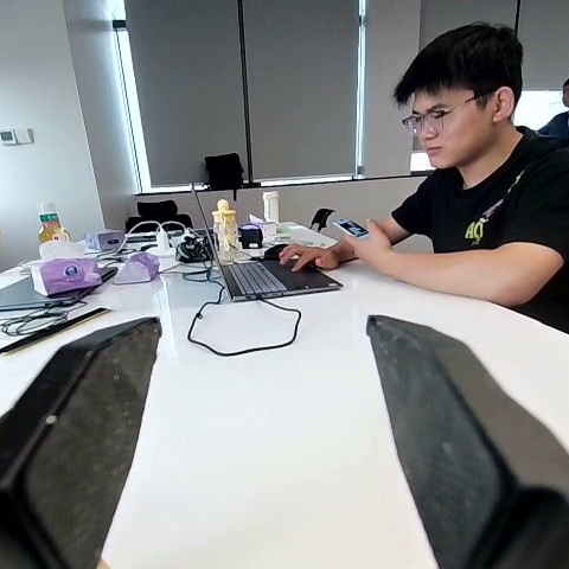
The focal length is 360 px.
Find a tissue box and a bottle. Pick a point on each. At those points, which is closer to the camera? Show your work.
Tissue box: at (61, 275), depth: about 75.5 cm
Bottle: at (52, 231), depth: about 85.9 cm
Comparison: 75.5 < 85.9
Answer: tissue box
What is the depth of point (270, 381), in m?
0.42
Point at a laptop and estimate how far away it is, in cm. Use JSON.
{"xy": [250, 279], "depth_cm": 83.4}
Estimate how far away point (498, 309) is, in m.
0.58
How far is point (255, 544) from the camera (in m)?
0.23
